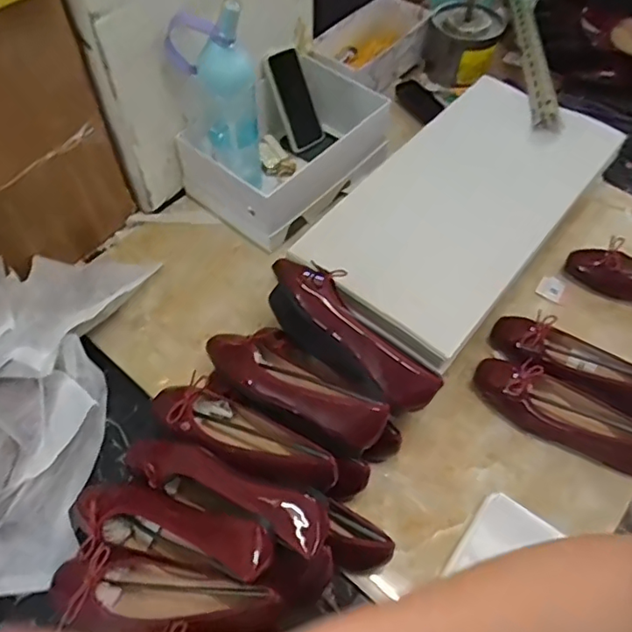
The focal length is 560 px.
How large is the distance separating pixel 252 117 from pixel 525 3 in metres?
0.76

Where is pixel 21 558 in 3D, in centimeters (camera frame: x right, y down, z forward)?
(-32.0, 26.3, 61.0)

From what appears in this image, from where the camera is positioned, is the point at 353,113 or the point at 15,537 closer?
the point at 15,537

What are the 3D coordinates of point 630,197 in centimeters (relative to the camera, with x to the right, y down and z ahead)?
(53.0, -20.0, 94.6)

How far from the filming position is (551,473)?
2.347ft

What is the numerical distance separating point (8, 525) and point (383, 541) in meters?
0.40

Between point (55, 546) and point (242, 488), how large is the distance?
21.5 centimetres

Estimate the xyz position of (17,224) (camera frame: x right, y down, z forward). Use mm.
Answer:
(-423, -129, 793)

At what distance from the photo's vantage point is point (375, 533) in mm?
608

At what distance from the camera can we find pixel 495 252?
3.584 ft

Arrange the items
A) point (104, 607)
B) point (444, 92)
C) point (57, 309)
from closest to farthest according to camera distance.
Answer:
point (104, 607), point (57, 309), point (444, 92)

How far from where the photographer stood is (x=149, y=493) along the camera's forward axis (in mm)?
612

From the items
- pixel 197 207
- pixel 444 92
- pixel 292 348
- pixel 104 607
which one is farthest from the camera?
pixel 444 92

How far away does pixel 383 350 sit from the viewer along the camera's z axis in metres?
0.66

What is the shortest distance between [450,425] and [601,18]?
843mm

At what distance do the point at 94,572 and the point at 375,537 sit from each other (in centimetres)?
28.9

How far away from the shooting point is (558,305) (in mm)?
844

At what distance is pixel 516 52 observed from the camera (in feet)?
3.59

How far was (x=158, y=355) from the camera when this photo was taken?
784 mm

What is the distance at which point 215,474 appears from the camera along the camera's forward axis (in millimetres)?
612

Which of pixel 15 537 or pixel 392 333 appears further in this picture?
pixel 392 333

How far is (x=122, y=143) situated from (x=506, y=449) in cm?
67.9

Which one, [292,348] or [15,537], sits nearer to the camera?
[15,537]
